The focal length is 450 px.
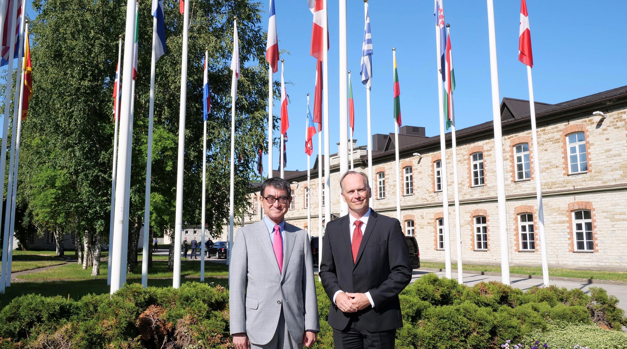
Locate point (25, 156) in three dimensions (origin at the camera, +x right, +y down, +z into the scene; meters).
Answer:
(-16.61, -1.03, 25.69)

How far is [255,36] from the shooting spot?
25.0m

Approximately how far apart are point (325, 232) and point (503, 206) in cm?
641

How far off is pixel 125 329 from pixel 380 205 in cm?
3181

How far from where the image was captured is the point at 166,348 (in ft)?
19.4

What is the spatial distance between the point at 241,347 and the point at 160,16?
10.1 meters

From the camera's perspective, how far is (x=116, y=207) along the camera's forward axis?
7.43 m

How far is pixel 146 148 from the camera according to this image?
1936 centimetres

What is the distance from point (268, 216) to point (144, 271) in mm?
9716

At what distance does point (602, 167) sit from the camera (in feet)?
72.1

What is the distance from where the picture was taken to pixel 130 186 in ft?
65.4

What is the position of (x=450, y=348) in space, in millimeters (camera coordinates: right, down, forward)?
(1816, 2296, 5895)

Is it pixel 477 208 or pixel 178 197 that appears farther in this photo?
pixel 477 208

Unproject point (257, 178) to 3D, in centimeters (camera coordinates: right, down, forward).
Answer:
(-289, 19, 2314)

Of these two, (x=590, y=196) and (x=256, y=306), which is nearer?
(x=256, y=306)

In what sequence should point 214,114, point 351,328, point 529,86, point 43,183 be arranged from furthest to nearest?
point 214,114 > point 43,183 > point 529,86 > point 351,328

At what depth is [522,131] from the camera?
25.7 meters

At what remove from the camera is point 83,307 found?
19.2ft

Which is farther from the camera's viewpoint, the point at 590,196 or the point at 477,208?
the point at 477,208

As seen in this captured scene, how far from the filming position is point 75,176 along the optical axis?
20969mm

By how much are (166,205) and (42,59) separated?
32.2 feet

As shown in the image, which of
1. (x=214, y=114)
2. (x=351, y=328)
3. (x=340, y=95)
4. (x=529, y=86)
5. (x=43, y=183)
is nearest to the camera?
(x=351, y=328)

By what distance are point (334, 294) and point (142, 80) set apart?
22.2 metres
